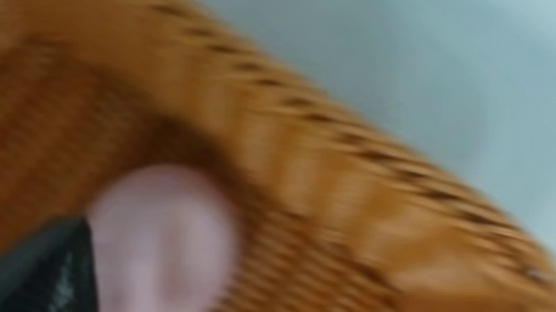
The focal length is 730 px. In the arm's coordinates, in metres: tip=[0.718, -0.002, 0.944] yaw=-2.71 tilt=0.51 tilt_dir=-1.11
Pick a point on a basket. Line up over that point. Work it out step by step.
Basket: at (84, 74)
Spot straight below the gripper: (343, 203)
Offset right in the image: about -0.119 m
Offset up in the image: about 0.062 m
Image right, in the arm's axes = (cos(yaw), sin(yaw)) = (cos(-2.71), sin(-2.71)) = (-0.908, -0.418)
Image up, in the arm's axes = (-sin(yaw), cos(yaw)) = (0.418, -0.908)
Move = offset right * image right + offset up * image up = -0.119 * (-0.908, -0.418) + 0.062 * (0.418, -0.908) = (0.134, -0.007) m
New position = tip + move = (0.718, -0.002) + (0.134, -0.007) = (0.852, -0.009) m
Length of the move = sqrt(0.134^2 + (-0.007)^2) = 0.134 m
Lined up before moving (within 0.02 m)? 0.134 >= 0.02, so no
